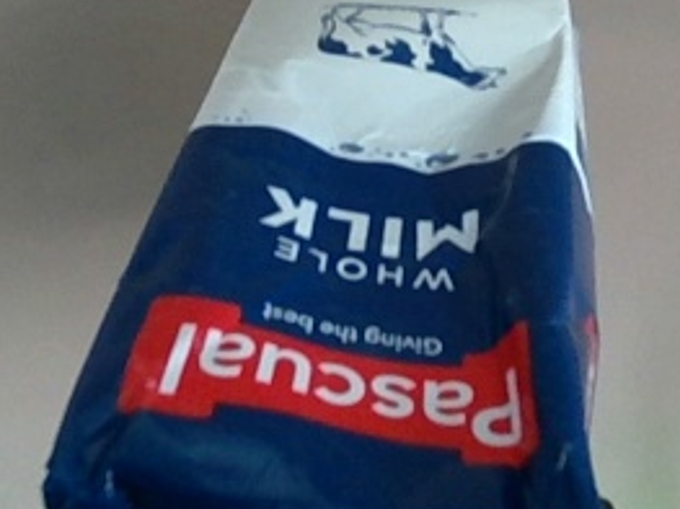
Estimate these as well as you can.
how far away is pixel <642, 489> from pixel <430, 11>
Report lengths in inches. 16.4
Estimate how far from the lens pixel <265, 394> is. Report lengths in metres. 0.120
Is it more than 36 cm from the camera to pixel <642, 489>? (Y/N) Y.
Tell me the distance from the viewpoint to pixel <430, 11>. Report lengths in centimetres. 21.1
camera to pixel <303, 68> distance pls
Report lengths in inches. 7.4
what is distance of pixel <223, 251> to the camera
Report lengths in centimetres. 14.0
